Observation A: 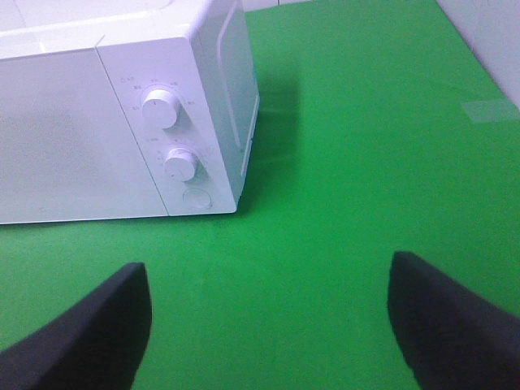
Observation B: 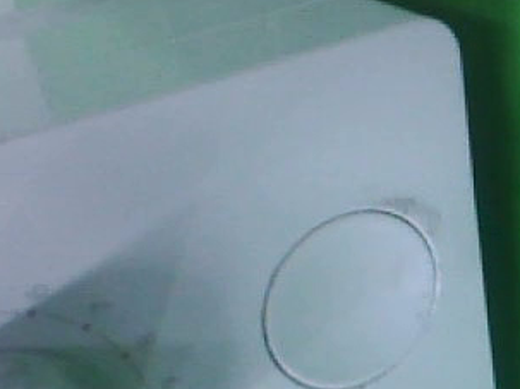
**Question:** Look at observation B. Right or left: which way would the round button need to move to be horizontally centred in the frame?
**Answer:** left

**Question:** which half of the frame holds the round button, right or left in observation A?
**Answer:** left

